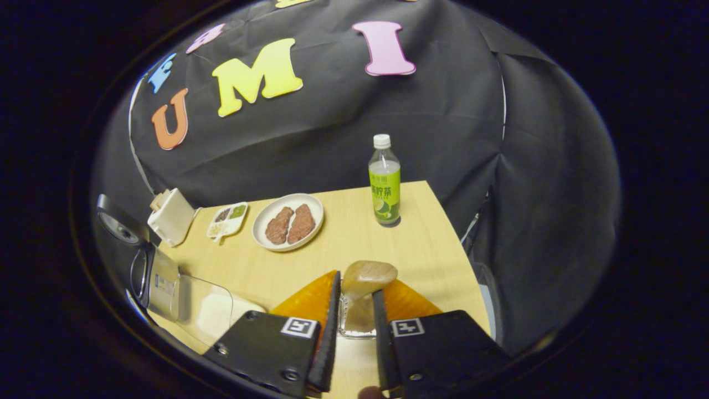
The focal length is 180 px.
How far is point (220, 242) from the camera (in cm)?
43.3
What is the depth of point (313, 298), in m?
0.10
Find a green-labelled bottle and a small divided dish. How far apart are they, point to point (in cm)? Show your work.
Green-labelled bottle: at (385, 185), depth ≈ 32.6 cm
Small divided dish: at (227, 220), depth ≈ 49.7 cm
Gap across the image ≈ 50.6 cm
Depth gap = 49.7 - 32.6 = 17.1 cm
Distance = √(gap across the image² + depth gap²) = √(50.6² + 17.1²) = 53.4 cm
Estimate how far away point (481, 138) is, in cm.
50.9
